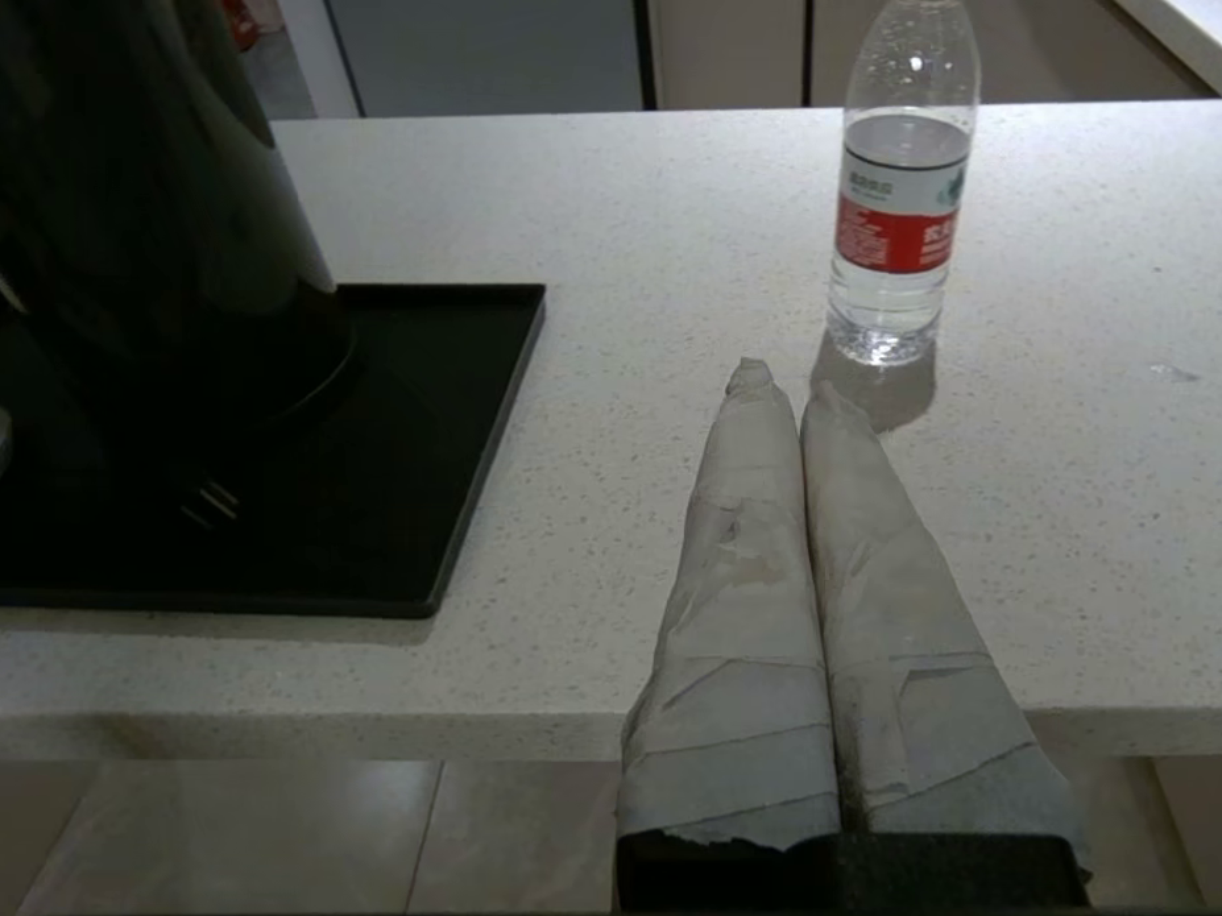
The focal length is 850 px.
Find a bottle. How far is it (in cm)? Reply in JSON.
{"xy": [910, 116], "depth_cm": 38.2}
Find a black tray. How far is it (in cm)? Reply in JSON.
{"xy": [342, 548], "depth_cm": 37.4}
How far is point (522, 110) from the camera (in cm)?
170.5
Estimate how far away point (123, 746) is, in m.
0.33
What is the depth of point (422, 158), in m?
0.67
